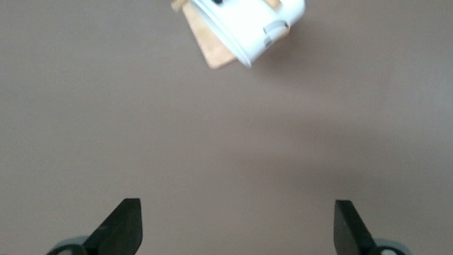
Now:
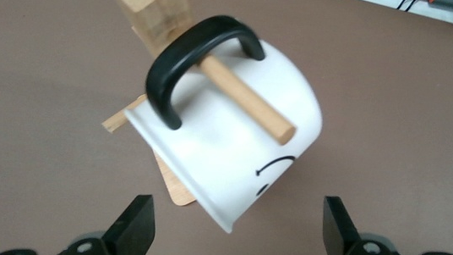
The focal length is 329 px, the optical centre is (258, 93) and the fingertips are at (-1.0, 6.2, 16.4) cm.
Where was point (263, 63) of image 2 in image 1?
out of view
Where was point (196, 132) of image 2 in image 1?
[231, 8]
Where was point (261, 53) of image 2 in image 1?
out of view
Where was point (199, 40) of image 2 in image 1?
out of view
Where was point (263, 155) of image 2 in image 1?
[267, 19]
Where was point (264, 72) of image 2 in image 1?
out of view
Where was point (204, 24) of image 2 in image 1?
out of view
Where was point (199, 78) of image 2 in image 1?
out of view
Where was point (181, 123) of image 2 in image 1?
[222, 1]
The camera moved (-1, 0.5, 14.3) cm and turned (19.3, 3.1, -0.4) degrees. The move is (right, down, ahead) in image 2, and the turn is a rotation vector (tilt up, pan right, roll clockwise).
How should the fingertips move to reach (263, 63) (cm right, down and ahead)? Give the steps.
Same point in image 1: out of view, so can't triangulate
Depth by eye ≈ 18.2 cm
Right of the camera = (x - centre x) × depth / focal length = (263 - 258) × 18.2 / 329 = 0.3 cm
Down from the camera = (y - centre y) × depth / focal length = (63 - 93) × 18.2 / 329 = -1.7 cm
From the fingertips = (right, down, depth) - fingertips = (0.3, -1.7, 18.2) - (-1.0, 6.2, 16.4) = (1.3, -7.9, 1.8) cm
Between the fingers? no
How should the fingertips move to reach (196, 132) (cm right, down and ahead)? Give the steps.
Same point in image 1: (231, 8)
Lens distortion: small
Corrected for the turn = (231, 8) rotated by (-19.3, -3.1, 0.4) degrees = (214, 120)
Shift in x = 214 - 196 = 18 px
Pixels from centre = 214 - 258 = -44 px
Depth = (focal length × move right - pixels from centre × move ahead) / shift = (329 × (-1) - (-44) × 14.3) / 18 = (-329 - (-629.2)) / 18 = 300.2 / 18 = 16.7 cm
Right of the camera = (x - centre x) × depth / focal length = (196 - 258) × 16.7 / 329 = -3.1 cm
Down from the camera = (y - centre y) × depth / focal length = (132 - 93) × 16.7 / 329 = 2.0 cm
From the fingertips = (right, down, depth) - fingertips = (-3.1, 2.0, 16.7) - (-1.0, 6.2, 16.4) = (-2.1, -4.2, 0.3) cm
Between the fingers? no
